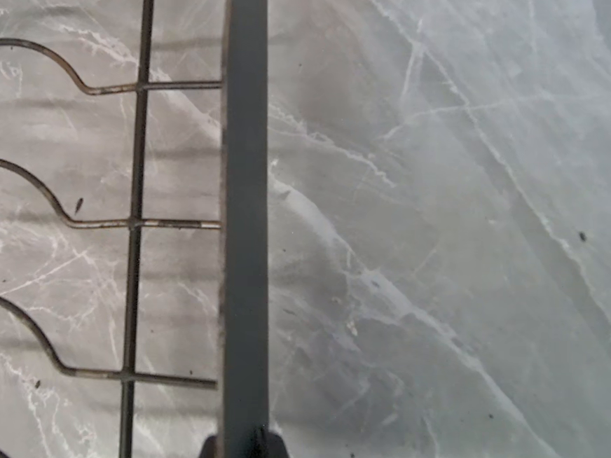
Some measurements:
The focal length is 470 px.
Report the depth value at point column 561, row 86. -> ~5.6in
Taking 10in as the threshold, is point column 296, row 205 beyond it from the camera? Answer yes or no. -> no
Work out how far point column 109, row 181 is from the camera's viewpoint. -> ~5.7in
closest to cam between point column 249, row 410 and point column 452, row 85? -> point column 249, row 410
Give me the direct distance from point column 561, row 86 to point column 109, row 181. -> ~5.4in
